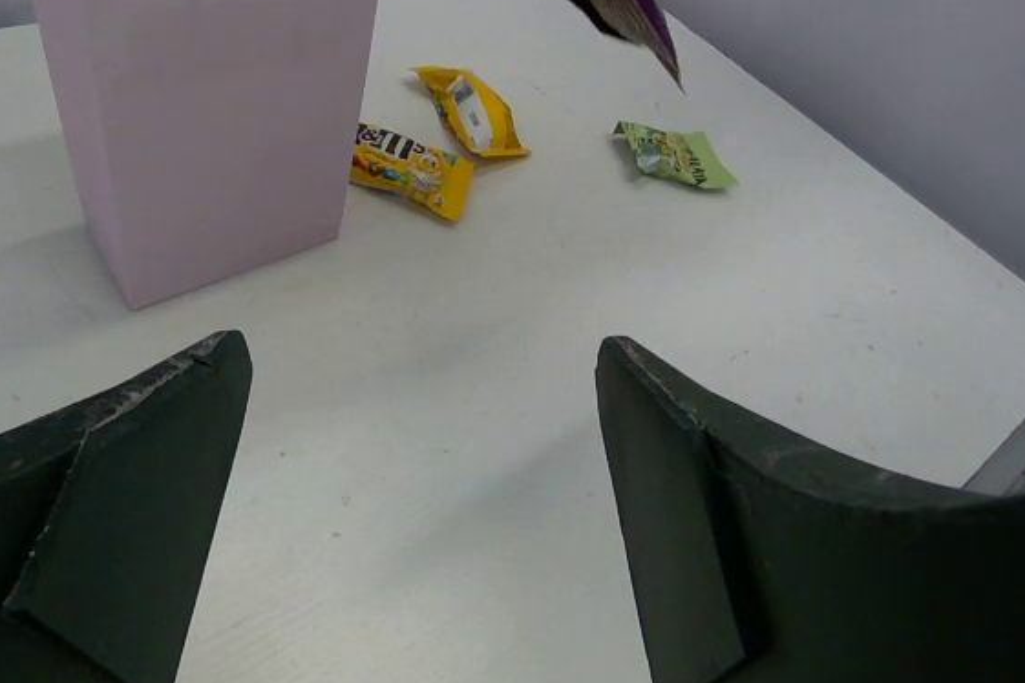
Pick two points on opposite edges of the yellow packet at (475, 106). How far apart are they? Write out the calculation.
Actual size: about 5.1 cm
Endpoints: (450, 129), (494, 91)
Apparent size = sqrt((494 - 450)^2 + (129 - 91)^2) = 58 px
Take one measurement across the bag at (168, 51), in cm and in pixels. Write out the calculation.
Actual size: about 17.0 cm
Endpoints: (52, 78), (375, 5)
Apparent size = sqrt((375 - 52)^2 + (78 - 5)^2) = 331 px
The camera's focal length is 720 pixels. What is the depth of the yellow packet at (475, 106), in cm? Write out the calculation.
Depth = focal length * actual size / apparent size = 720 * 5.1 / 58 = 63.3 cm
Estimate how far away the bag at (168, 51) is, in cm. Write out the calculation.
Depth = focal length * actual size / apparent size = 720 * 17.0 / 331 = 37.0 cm
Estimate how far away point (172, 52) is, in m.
0.336
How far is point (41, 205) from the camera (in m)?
0.482
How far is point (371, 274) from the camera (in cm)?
50.2
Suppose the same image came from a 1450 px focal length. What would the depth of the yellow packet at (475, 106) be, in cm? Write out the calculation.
Depth = focal length * actual size / apparent size = 1450 * 5.1 / 58 = 127.5 cm
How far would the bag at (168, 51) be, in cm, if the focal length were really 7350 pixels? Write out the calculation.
Depth = focal length * actual size / apparent size = 7350 * 17.0 / 331 = 377.5 cm
